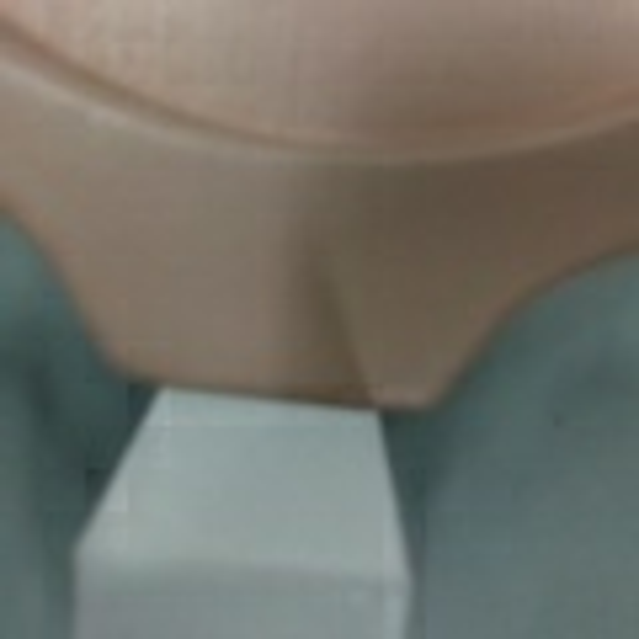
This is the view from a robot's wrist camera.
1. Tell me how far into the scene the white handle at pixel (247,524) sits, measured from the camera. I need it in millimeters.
About 50 mm.
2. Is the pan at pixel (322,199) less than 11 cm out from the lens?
yep
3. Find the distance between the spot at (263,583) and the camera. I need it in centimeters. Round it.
Depth: 5 cm.
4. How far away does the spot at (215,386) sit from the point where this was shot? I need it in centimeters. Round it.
About 7 cm.
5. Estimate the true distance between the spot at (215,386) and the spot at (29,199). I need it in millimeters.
roughly 21 mm
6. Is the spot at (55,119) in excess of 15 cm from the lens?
nope
